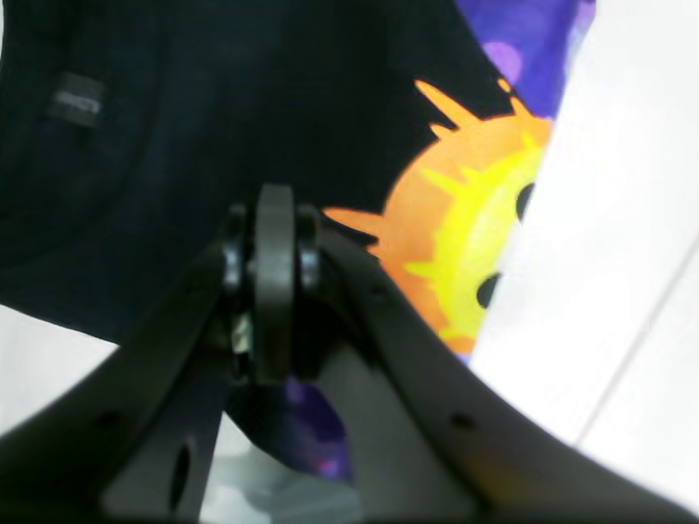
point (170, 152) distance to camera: 22.3 centimeters
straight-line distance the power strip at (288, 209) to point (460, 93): not in the image
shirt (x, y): (216, 86)
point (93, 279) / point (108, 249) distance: 1.8 centimeters
